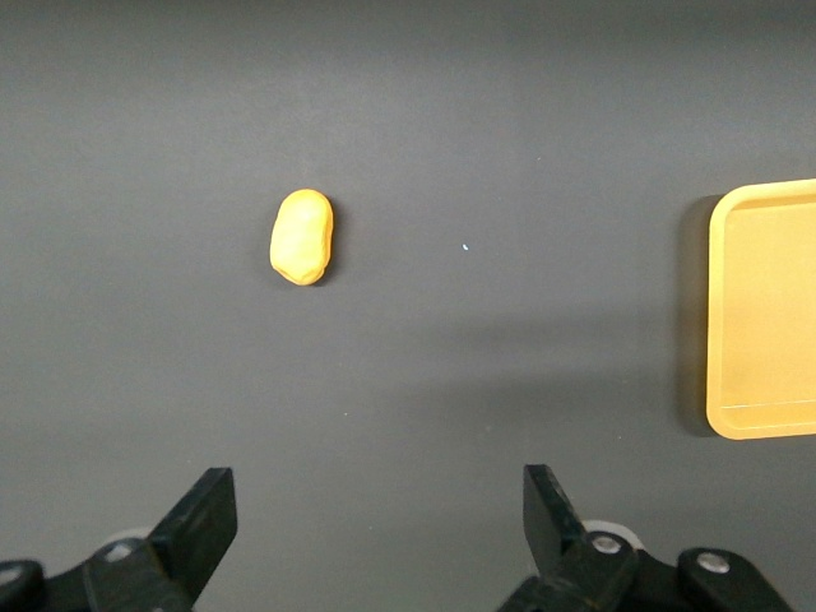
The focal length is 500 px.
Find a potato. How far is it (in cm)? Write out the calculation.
Pixel: (302, 237)
Opposite edges: (297, 285), (306, 189)
Size in the image = sqrt((306 - 297)^2 + (285 - 189)^2) = 96 px
True size ≈ 9.2 cm
Depth = focal length * true size / size in the image = 500 * 9.2 / 96 = 47.9 cm
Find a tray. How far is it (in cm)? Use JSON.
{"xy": [719, 319], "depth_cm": 49.6}
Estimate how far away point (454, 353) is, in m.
0.54
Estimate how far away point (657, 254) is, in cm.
51.1
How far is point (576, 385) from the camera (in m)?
0.54
